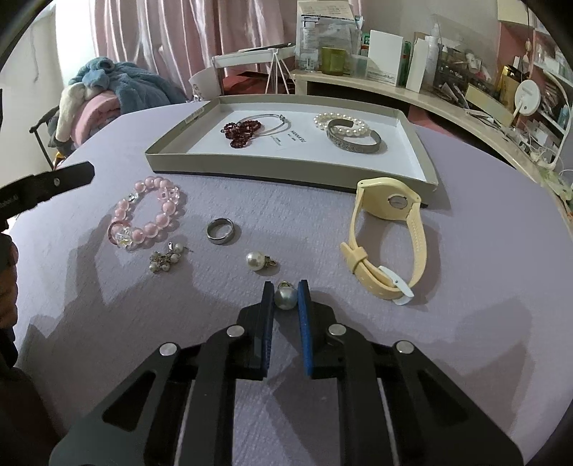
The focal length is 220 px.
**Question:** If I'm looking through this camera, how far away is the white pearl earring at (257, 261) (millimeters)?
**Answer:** 135 millimeters

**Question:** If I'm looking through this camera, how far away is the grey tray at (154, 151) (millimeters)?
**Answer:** 211 millimeters

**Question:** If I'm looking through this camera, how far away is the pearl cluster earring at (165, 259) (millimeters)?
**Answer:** 142 millimeters

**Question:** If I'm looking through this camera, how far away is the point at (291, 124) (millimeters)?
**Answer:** 270 millimeters

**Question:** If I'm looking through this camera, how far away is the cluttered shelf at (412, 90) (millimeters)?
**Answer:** 526 millimeters

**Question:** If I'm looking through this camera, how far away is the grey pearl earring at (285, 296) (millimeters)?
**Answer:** 120 millimeters

